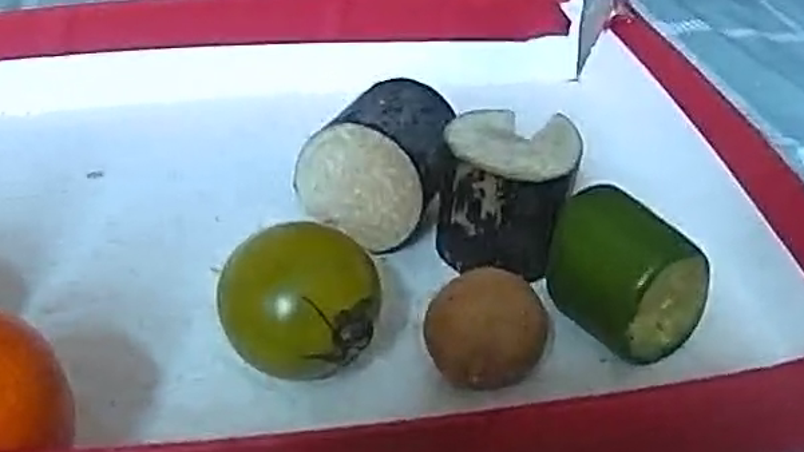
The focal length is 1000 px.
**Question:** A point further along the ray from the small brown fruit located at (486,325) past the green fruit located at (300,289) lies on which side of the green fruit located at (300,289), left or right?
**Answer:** left

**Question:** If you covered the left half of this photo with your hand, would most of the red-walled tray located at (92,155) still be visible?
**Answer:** no

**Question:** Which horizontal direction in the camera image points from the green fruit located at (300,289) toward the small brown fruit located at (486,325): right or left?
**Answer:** right

